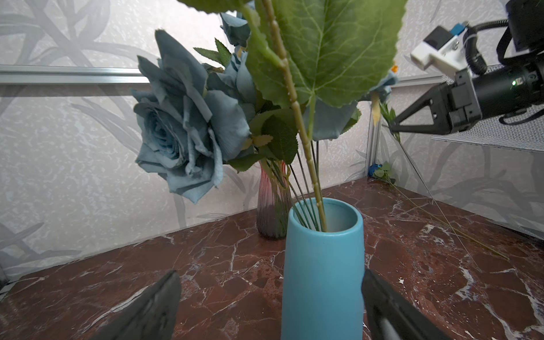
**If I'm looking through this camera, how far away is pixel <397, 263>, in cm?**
About 41.7 centimeters

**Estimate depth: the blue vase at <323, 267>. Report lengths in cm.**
About 16.3 centimeters

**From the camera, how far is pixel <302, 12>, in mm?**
About 92 millimeters

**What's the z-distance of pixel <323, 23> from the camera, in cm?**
About 9.3 centimeters

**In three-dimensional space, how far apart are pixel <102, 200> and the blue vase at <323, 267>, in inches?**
About 22.8 inches

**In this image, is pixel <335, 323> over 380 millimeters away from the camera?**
No

